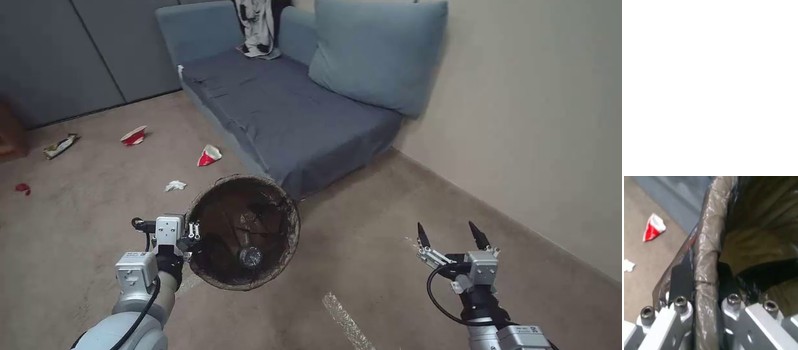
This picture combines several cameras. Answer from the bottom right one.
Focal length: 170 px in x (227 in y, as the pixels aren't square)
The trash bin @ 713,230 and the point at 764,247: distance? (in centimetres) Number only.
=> 14.2
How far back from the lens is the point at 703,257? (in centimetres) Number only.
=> 11.3
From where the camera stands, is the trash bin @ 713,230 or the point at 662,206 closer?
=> trash bin @ 713,230
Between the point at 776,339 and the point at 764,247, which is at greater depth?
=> point at 764,247
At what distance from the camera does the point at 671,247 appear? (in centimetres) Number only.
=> 81.2
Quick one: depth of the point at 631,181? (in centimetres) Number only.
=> 127.7
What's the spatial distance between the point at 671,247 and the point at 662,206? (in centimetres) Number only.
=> 29.7
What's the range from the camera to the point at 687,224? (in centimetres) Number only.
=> 81.4
